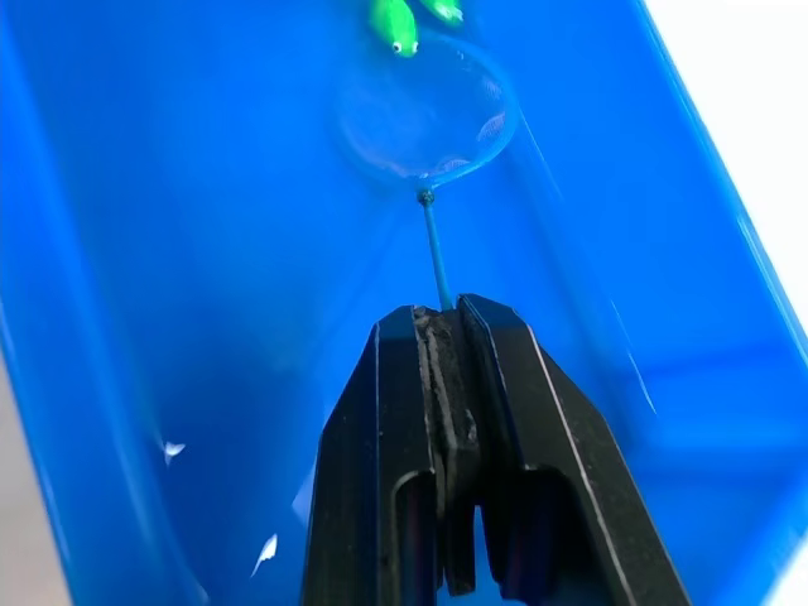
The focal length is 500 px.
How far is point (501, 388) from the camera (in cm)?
6.4
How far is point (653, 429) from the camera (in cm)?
17.5
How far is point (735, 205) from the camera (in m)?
0.143
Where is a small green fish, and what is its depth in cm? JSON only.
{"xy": [402, 30], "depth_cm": 17.0}
